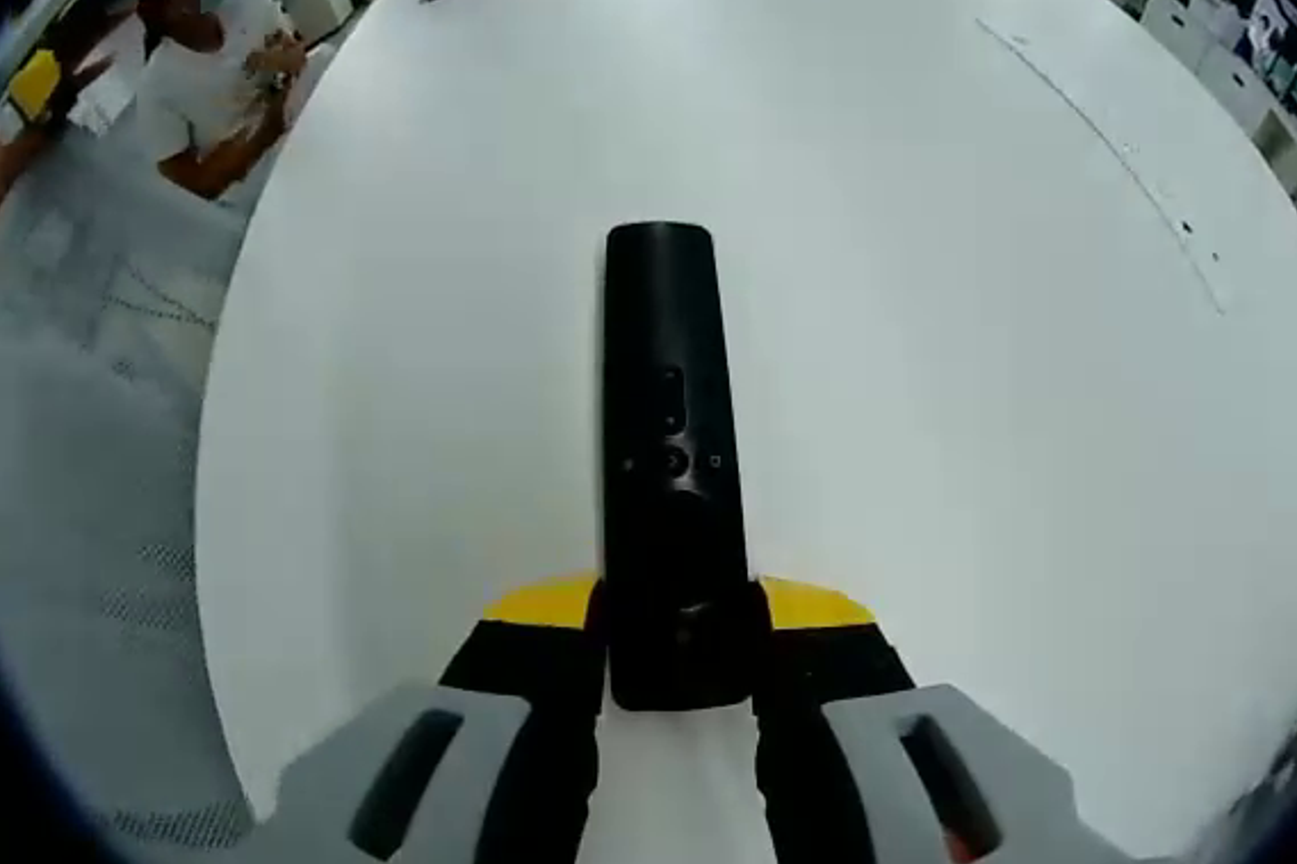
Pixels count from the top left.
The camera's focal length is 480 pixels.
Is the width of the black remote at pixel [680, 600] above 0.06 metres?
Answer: No
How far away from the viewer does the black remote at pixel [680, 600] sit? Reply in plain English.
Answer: The black remote at pixel [680, 600] appears at a camera distance of 11.1 centimetres.
